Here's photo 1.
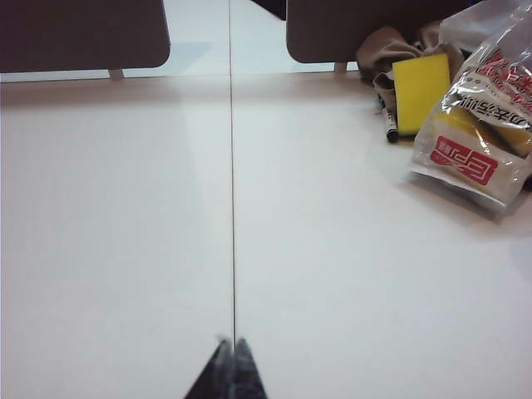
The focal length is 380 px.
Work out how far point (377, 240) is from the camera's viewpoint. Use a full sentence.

Relative to the camera, point (377, 240) sits at a depth of 14.6 inches.

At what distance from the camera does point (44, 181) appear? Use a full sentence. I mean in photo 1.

The camera's distance to point (44, 181) comes out to 17.5 inches.

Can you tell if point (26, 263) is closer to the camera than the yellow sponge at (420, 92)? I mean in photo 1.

yes

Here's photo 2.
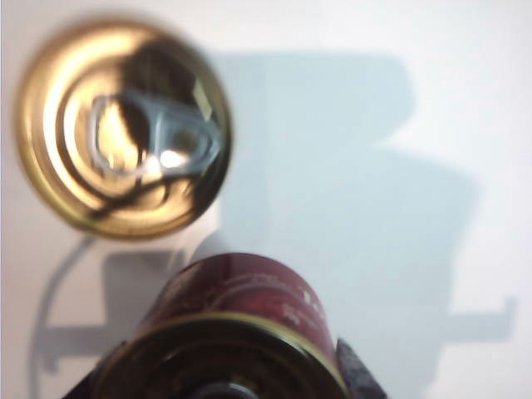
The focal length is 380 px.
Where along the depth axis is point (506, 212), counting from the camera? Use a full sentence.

Point (506, 212) is at a depth of 5.6 inches.

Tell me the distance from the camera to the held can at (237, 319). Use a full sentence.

Relative to the camera, the held can at (237, 319) sits at a depth of 2.8 inches.

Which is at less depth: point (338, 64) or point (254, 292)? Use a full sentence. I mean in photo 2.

Of point (338, 64) and point (254, 292), the camera is closer to point (254, 292).

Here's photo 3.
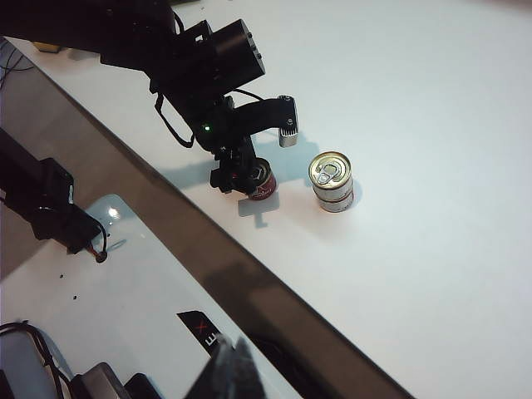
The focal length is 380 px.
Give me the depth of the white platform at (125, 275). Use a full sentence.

Relative to the camera, the white platform at (125, 275) sits at a depth of 22.2 inches.

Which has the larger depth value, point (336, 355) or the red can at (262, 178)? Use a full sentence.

Between point (336, 355) and the red can at (262, 178), the one lying at greater depth is point (336, 355).

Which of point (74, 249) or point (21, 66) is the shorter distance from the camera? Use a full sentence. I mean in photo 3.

Depth-wise, of point (74, 249) and point (21, 66), the nearer is point (74, 249).

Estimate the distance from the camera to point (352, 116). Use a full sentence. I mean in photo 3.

Point (352, 116) appears at a camera distance of 23.7 inches.

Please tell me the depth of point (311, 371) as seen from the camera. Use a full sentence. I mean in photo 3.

The z-distance from the camera to point (311, 371) is 45.2 inches.

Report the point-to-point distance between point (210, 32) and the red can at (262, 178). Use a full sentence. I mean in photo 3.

The distance of point (210, 32) from the red can at (262, 178) is about 8.4 inches.

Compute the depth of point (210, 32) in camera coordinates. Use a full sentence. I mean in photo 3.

Looking through the camera, point (210, 32) is about 15.3 inches away.

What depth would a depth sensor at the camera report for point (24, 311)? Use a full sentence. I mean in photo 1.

From where the picture was taken, point (24, 311) is about 12.2 inches away.

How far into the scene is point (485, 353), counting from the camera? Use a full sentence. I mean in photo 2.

Looking through the camera, point (485, 353) is about 6.1 inches away.

